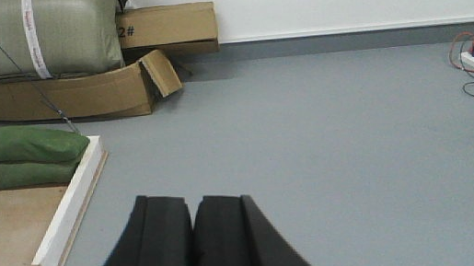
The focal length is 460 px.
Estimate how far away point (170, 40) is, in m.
2.148
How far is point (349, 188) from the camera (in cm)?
148.3
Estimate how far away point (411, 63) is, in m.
2.229
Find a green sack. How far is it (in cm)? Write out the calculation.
Location: (4, 144)
Edge pixels: (18, 126), (19, 161)
Size in the image = sqrt((19 - 18)**2 + (161 - 126)**2) = 35 px
Actual size ~ 12.9 cm
Distance = focal length * actual size / size in the image = 460 * 12.9 / 35 = 169.5 cm
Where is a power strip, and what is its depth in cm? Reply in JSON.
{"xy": [472, 63], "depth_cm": 212.0}
